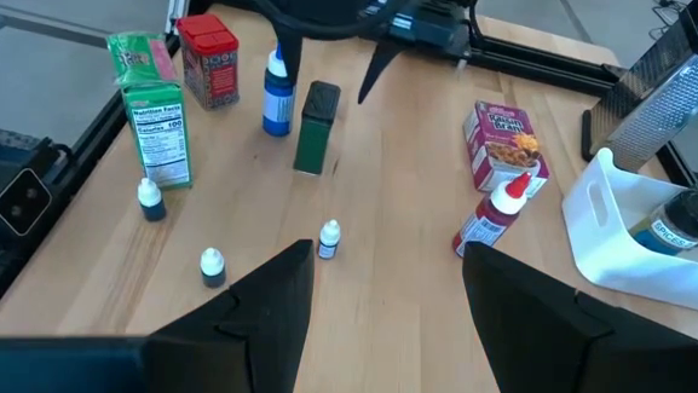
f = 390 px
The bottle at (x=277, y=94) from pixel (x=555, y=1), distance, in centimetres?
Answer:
359.0 cm
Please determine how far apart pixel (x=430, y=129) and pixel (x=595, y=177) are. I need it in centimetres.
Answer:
20.1 cm
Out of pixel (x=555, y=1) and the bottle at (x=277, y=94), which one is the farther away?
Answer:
pixel (x=555, y=1)
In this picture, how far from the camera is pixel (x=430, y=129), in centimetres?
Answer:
51.9 cm
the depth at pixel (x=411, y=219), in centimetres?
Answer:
42.3 cm
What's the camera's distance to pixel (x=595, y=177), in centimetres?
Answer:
41.8 cm
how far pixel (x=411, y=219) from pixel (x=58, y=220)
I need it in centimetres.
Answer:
33.1 cm
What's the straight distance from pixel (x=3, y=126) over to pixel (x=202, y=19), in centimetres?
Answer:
144.5 cm
